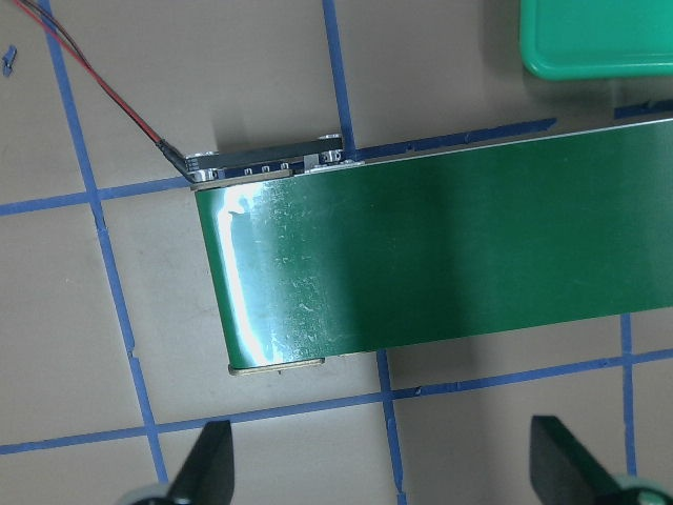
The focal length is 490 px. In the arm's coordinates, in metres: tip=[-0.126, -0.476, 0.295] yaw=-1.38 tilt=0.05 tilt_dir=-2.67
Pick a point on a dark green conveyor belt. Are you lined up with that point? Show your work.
Dark green conveyor belt: at (548, 230)
Spot straight below the gripper: (353, 280)
Gap right in the image: about 0.155 m
Gap up in the image: about 0.036 m
Image right, in the arm's axes = (cos(yaw), sin(yaw)) = (cos(-1.38), sin(-1.38)) = (0.190, -0.982)
Image up, in the arm's axes = (-sin(yaw), cos(yaw)) = (0.982, 0.190)
Move = gap right * image right + gap up * image up = 0.155 * (0.190, -0.982) + 0.036 * (0.982, 0.190) = (0.065, -0.145) m
Target = tip + move = (-0.126, -0.476) + (0.065, -0.145) = (-0.061, -0.621) m
Distance to move = sqrt(0.065^2 + (-0.145)^2) = 0.159 m
Lined up (within 0.02 m)? 0.159 >= 0.02, so no
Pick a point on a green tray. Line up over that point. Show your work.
Green tray: at (573, 39)
Spot straight below the gripper: (353, 280)
Gap right in the image: about 0.197 m
Gap up in the image: about 0.195 m
Image right, in the arm's axes = (cos(yaw), sin(yaw)) = (cos(-1.38), sin(-1.38)) = (0.190, -0.982)
Image up, in the arm's axes = (-sin(yaw), cos(yaw)) = (0.982, 0.190)
Move = gap right * image right + gap up * image up = 0.197 * (0.190, -0.982) + 0.195 * (0.982, 0.190) = (0.229, -0.156) m
Target = tip + move = (-0.126, -0.476) + (0.229, -0.156) = (0.103, -0.632) m
Distance to move = sqrt(0.229^2 + (-0.156)^2) = 0.277 m
Lined up already (within 0.02 m)? 0.277 >= 0.02, so no
